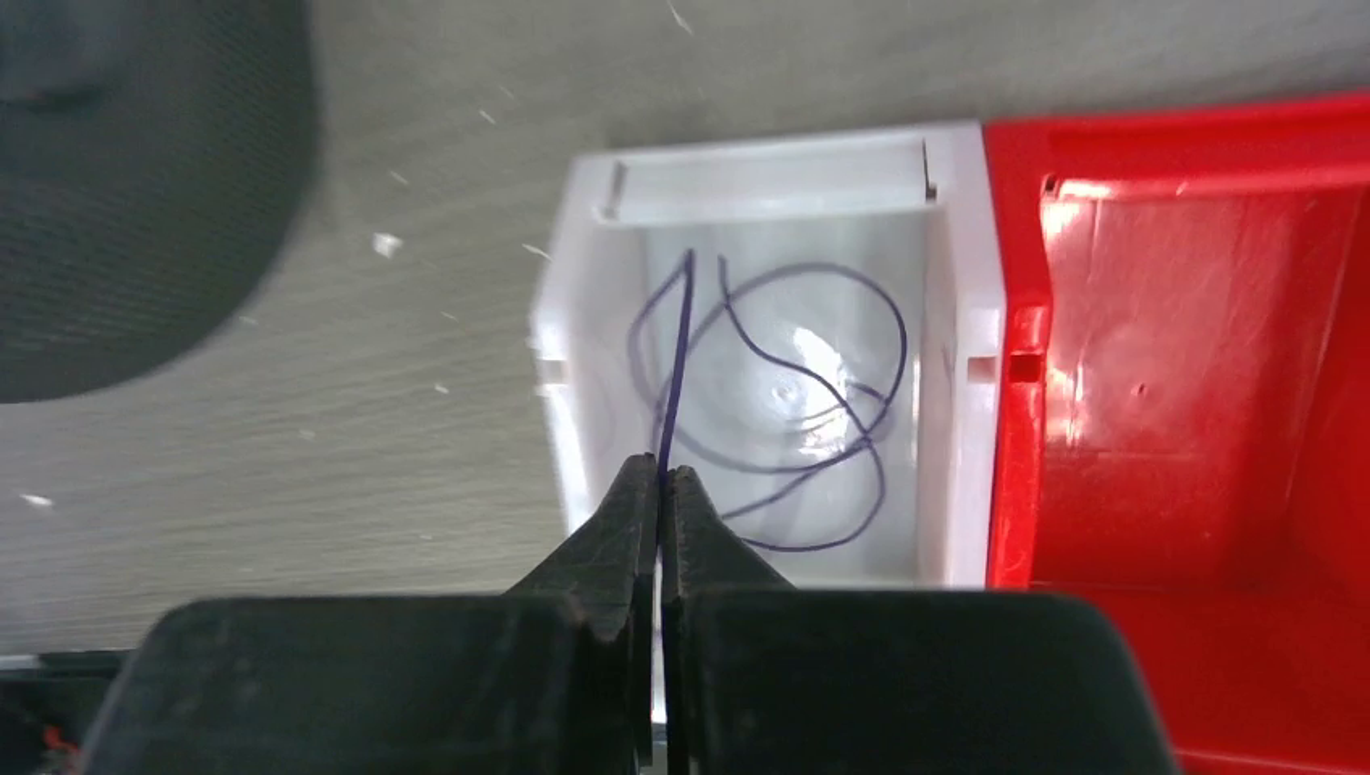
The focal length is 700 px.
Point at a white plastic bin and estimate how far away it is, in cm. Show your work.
Position in the image: (863, 202)
Opposite edges: (535, 355), (1000, 355)
Apparent span = 1000 - 535 = 465 px
Actual span ≈ 12.0 cm
Depth = focal length × actual span / apparent span = 700 × 12.0 / 465 = 18.1 cm
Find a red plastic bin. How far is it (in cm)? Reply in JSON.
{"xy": [1181, 475], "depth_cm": 24.0}
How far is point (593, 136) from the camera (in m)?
0.248
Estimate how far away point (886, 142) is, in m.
0.197
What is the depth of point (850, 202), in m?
0.195
